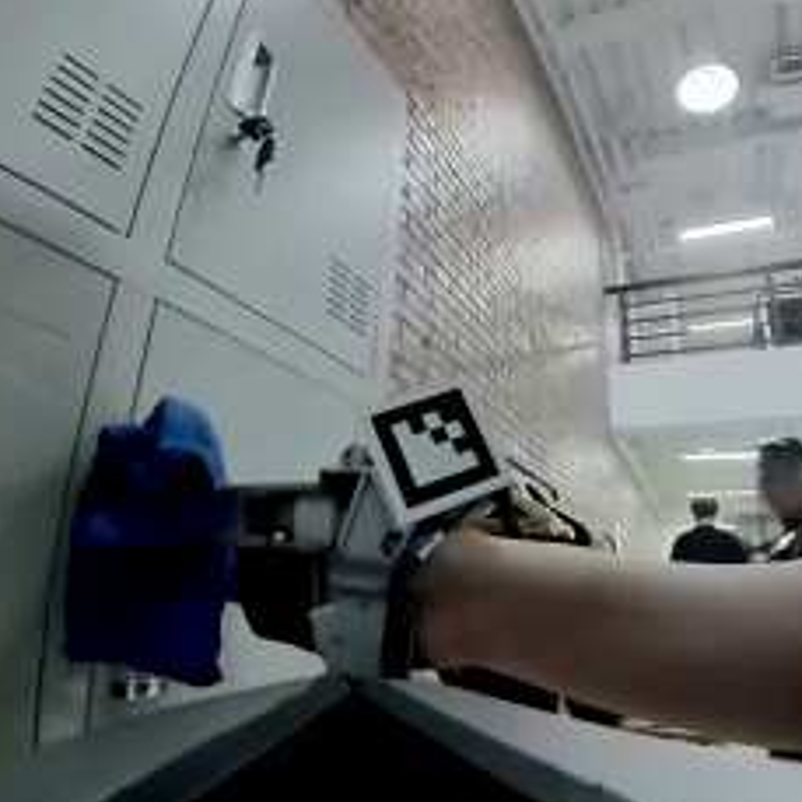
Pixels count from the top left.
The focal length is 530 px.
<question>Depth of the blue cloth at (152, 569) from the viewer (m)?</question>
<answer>0.270 m</answer>
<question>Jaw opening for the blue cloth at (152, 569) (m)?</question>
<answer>0.084 m</answer>
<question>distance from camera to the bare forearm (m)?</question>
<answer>0.256 m</answer>
